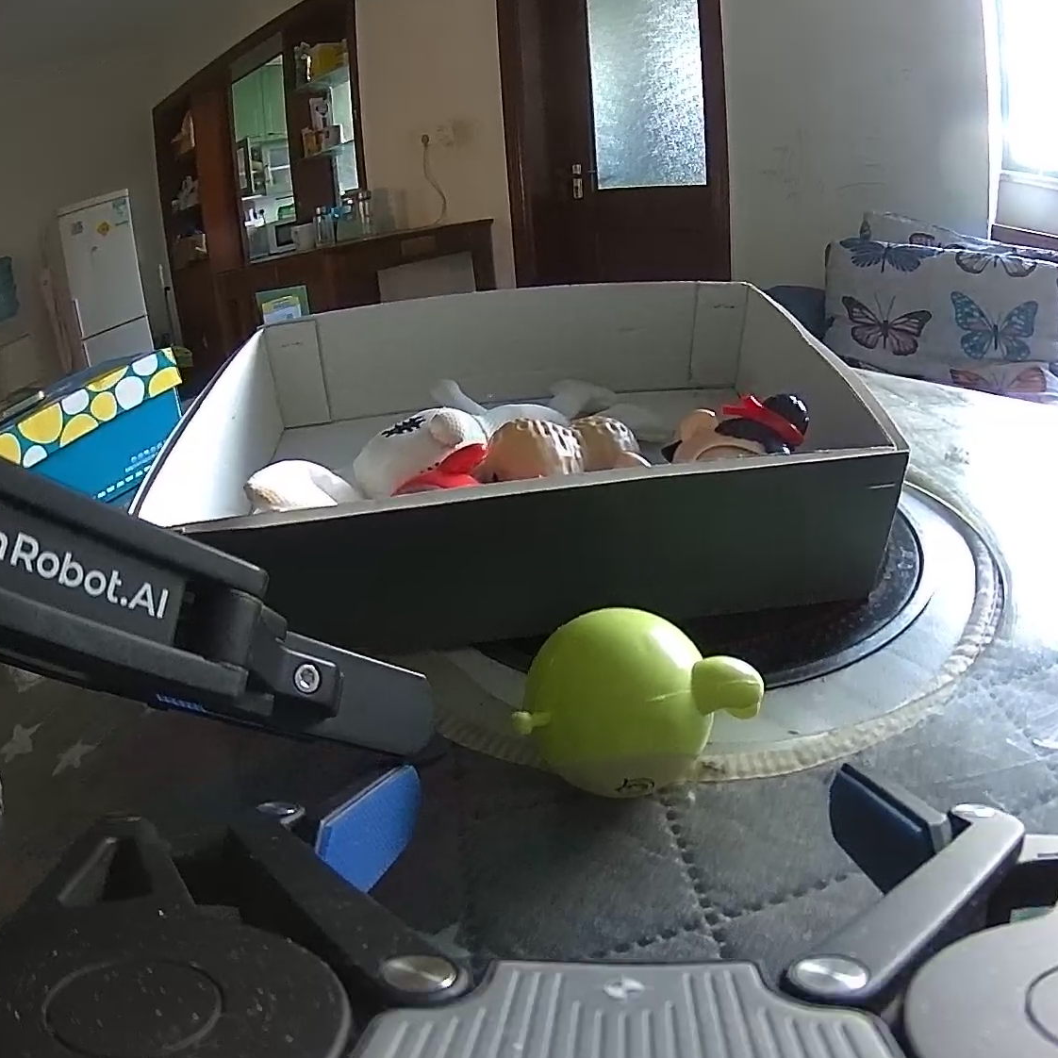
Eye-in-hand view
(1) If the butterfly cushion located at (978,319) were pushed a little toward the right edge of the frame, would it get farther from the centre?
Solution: yes
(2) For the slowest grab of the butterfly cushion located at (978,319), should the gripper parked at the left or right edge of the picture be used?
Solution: left
